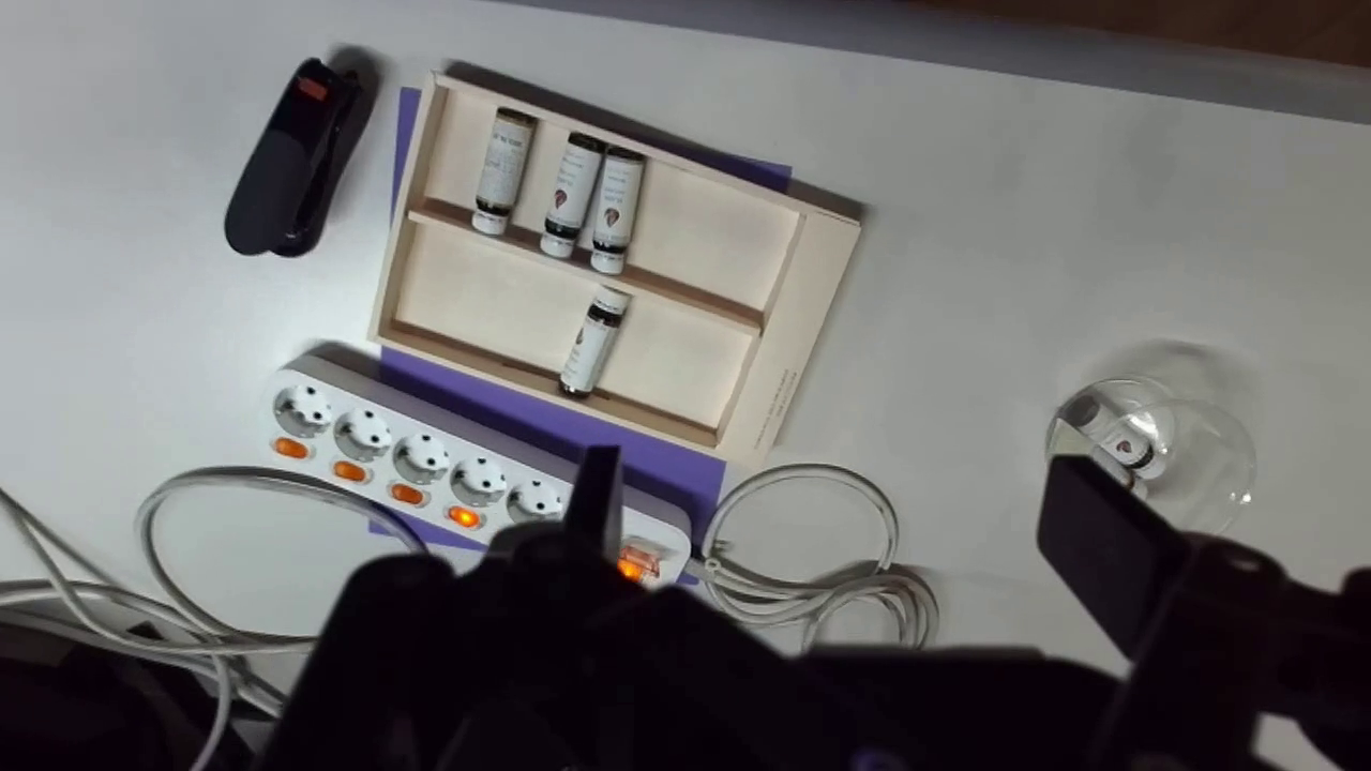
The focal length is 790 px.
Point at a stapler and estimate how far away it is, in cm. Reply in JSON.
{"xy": [280, 171], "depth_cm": 48.8}
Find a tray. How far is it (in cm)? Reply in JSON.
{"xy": [804, 299], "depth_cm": 52.0}
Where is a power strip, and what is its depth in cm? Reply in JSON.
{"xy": [478, 478], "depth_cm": 58.4}
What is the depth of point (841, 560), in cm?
61.5
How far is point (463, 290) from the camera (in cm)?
54.9
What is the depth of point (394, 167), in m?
0.530
